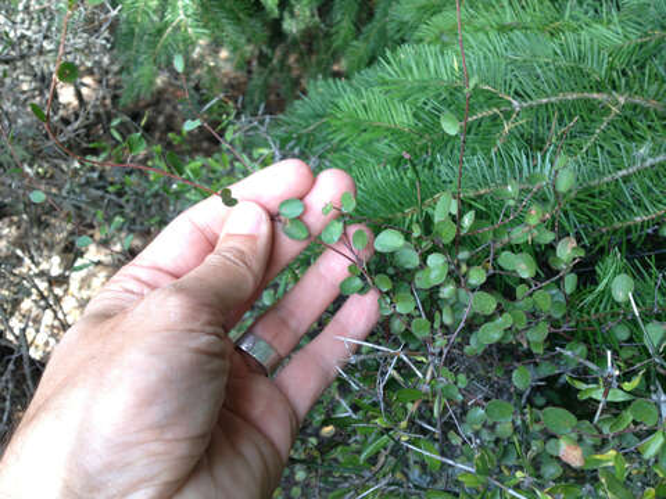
estimated depth of the silver ring seen at x=260, y=351: 28.7 cm
